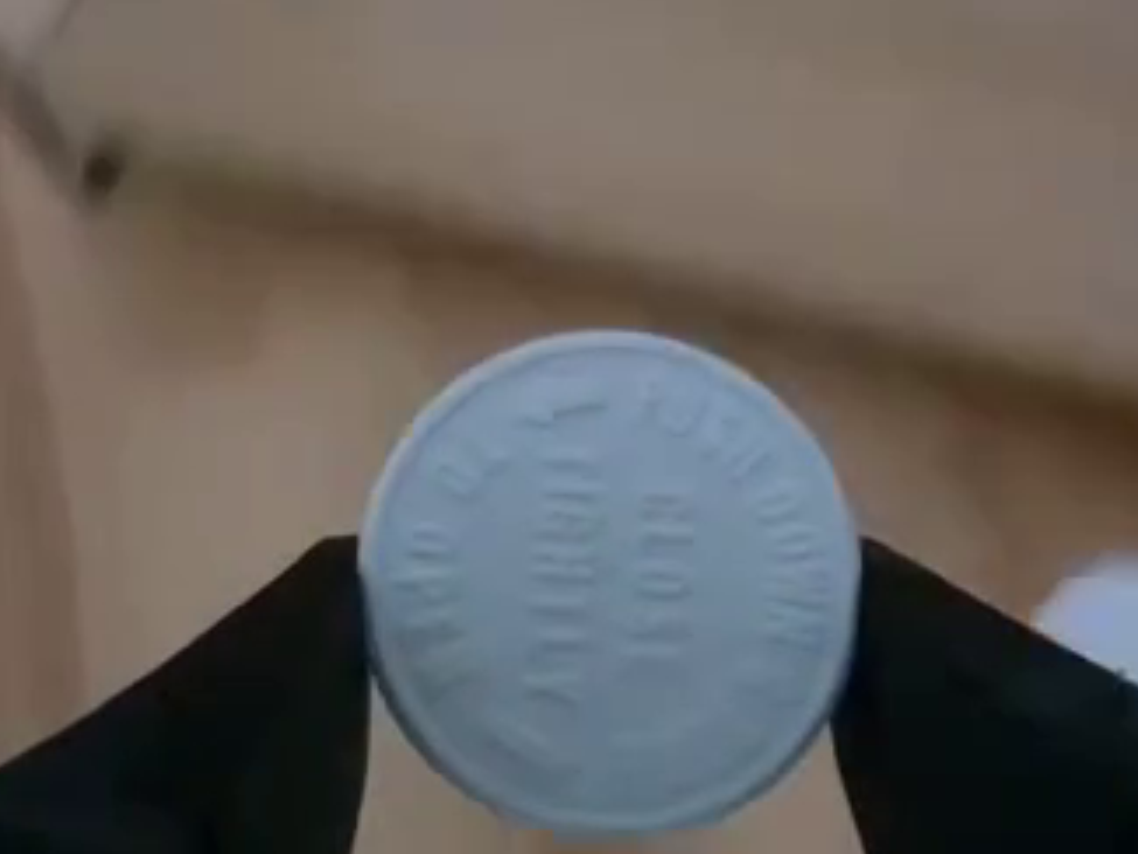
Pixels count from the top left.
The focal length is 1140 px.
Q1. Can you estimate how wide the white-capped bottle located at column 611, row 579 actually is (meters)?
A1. 0.042 meters.

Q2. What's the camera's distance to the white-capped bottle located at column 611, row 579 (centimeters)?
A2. 9.7 centimeters.

